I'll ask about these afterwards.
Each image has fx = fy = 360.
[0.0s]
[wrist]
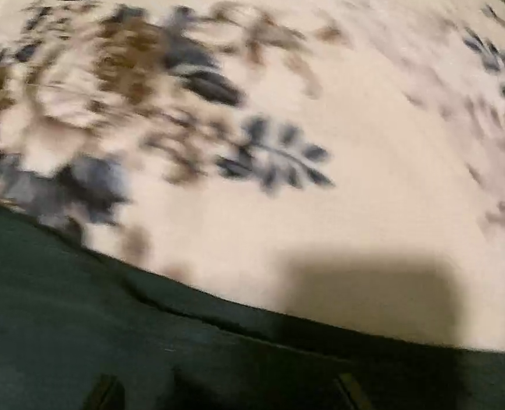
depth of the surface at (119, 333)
approx. 0.167 meters
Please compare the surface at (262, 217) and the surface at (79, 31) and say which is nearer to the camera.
the surface at (262, 217)
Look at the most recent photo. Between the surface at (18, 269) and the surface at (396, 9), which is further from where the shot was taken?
the surface at (396, 9)
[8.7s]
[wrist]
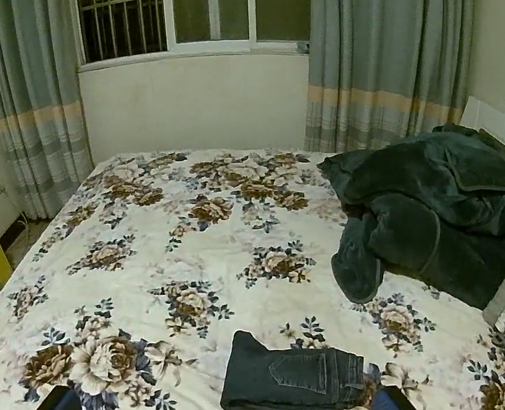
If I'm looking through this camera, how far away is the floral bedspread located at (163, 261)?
approx. 1.317 meters
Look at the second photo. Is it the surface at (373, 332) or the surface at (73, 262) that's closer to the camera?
the surface at (373, 332)
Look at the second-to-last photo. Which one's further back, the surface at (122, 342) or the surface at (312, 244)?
the surface at (312, 244)
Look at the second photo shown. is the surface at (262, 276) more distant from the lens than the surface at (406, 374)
yes
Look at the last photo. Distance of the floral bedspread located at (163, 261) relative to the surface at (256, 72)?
approx. 1.537 meters
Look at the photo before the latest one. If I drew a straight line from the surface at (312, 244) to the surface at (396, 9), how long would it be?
approx. 0.265 meters
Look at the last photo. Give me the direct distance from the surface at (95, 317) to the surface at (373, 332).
approx. 0.914 meters
